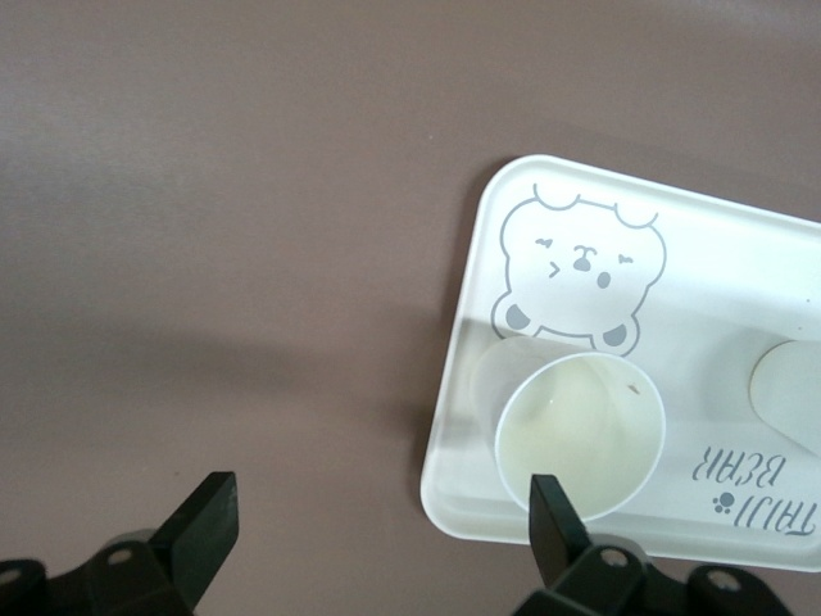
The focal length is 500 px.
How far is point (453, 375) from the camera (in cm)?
28.2
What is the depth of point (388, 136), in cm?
26.1
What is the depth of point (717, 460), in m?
0.320
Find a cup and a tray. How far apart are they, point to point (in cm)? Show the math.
Cup: pixel (785, 381), depth ≈ 29.8 cm
Tray: pixel (685, 282), depth ≈ 29.7 cm
Difference across the image ≈ 8.6 cm
Depth difference = 29.8 - 29.7 = 0.1 cm
Straight-line distance = √(difference across the image² + depth difference²) = √(8.6² + 0.1²) = 8.6 cm
